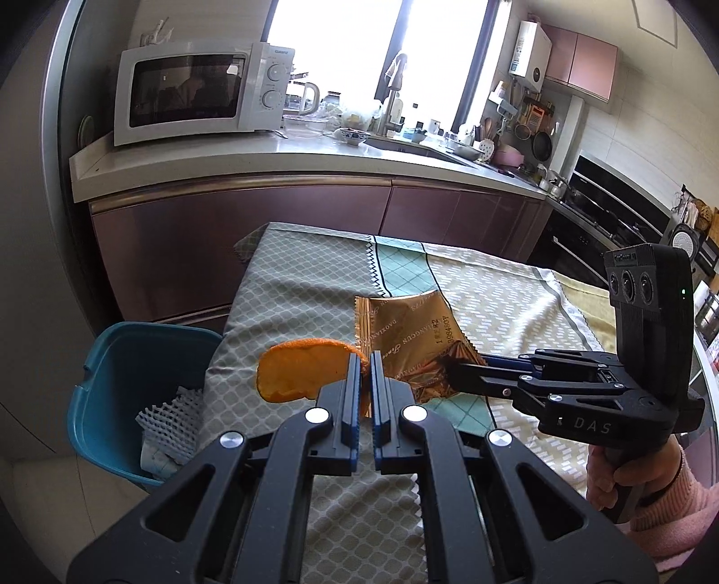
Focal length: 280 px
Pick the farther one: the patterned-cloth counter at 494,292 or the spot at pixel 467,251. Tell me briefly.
I think the spot at pixel 467,251.
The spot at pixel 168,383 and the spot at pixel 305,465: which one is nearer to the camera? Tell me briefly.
The spot at pixel 305,465 is closest.
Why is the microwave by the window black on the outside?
The microwave's outer casing is actually white, though its door window is dark.
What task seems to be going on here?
Two grippers seem to be handling an orange piece and a shiny brown wrapper, perhaps unwrapping a snack or clearing up trash.
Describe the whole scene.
This is a kitchen with a patterned cloth-covered table in the middle, a microwave and sink along the counter by a bright window, and cooking utensils hanging in the far corner. Black gripper jaws in the foreground hold an orange piece next to a shiny brown wrapper, which a second gripper held by a person in a pink sleeve is reaching from the right. A blue bin with some white items inside stands on the floor to the left.
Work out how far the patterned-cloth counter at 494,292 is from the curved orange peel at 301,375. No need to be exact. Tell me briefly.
It comes to 14 inches.
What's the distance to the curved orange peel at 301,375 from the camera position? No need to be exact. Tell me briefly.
That's 6 inches.
